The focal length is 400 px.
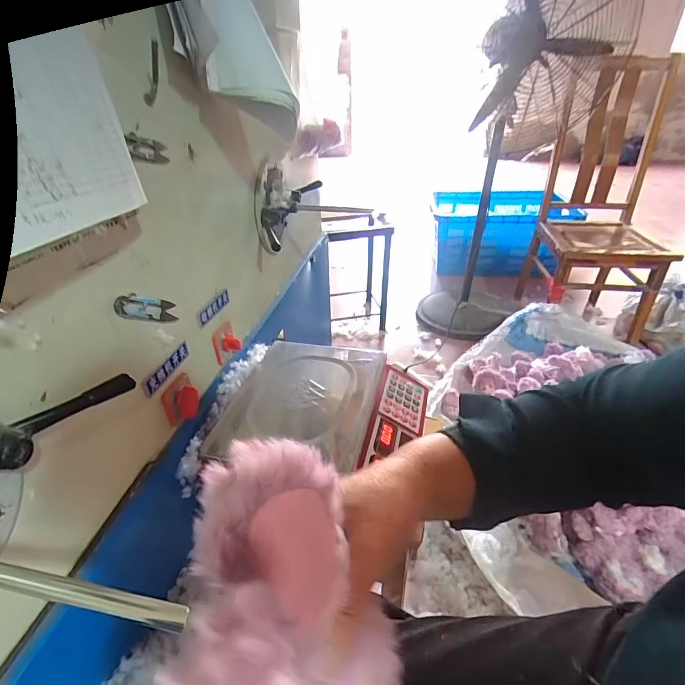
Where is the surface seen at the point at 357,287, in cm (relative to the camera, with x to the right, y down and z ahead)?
(9.3, -33.0, 244.4)

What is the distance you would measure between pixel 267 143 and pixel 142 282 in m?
0.517

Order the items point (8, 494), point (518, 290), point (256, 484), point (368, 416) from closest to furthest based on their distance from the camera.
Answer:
point (256, 484)
point (8, 494)
point (368, 416)
point (518, 290)

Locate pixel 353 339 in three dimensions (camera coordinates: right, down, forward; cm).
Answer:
(4.8, -1.2, 173.5)

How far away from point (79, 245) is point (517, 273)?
86.44 inches

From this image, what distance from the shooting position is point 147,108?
471 mm

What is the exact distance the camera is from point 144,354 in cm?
51.4

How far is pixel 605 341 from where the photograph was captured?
1587 mm

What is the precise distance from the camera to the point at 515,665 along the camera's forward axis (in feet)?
1.128

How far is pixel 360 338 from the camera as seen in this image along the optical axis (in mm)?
1759

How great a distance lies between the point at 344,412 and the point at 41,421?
40.0cm

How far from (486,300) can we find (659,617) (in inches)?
74.99

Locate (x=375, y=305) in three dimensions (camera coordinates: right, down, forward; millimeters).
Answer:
(164, -181, 1974)

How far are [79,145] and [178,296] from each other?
248 millimetres

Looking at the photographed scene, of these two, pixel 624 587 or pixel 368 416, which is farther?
pixel 624 587

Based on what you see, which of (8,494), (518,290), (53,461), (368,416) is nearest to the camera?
(8,494)

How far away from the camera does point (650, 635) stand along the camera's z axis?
192 millimetres

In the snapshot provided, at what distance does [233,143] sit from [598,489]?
2.236 ft

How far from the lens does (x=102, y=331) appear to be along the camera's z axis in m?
0.442

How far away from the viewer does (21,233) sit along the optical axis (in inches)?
11.24

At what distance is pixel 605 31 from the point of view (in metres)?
1.274

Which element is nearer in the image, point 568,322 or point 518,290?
point 568,322

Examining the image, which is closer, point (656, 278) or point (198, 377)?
point (198, 377)
